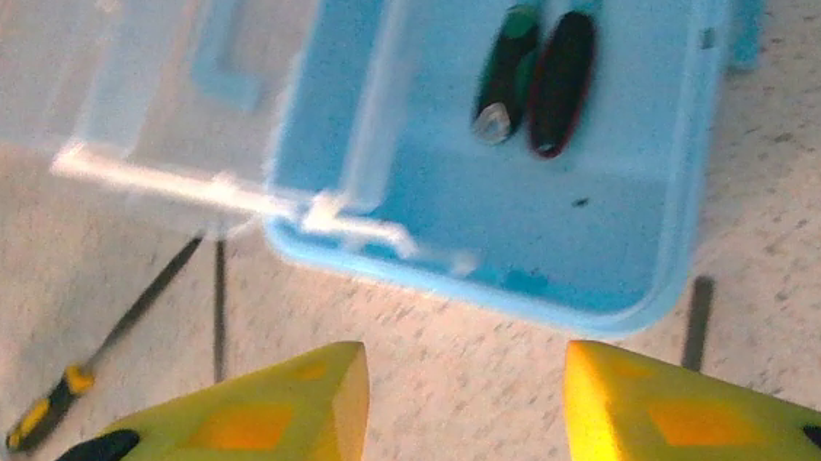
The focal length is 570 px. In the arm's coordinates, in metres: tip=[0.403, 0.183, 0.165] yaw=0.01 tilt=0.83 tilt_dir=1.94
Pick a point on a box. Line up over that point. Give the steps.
Box: at (629, 227)
Spot straight below the gripper: (604, 351)
Gap right in the picture ~ 0.014 m
Gap up in the picture ~ 0.049 m
Picture right, in the arm's axes = (cos(yaw), sin(yaw)) = (cos(0.01), sin(0.01)) = (1.000, 0.010)
Picture up, in the arm's axes = (-sin(yaw), cos(yaw)) = (-0.010, 1.000)
Move = gap right * picture right + gap up * picture up = 0.014 * (1.000, 0.010) + 0.049 * (-0.010, 1.000) = (0.014, 0.049) m
Target = tip + move = (0.403, 0.183) + (0.014, 0.049) = (0.417, 0.232) m
Distance to move = sqrt(0.014**2 + 0.049**2) = 0.051 m
Lined up already (within 0.02 m)? 0.051 >= 0.02, so no
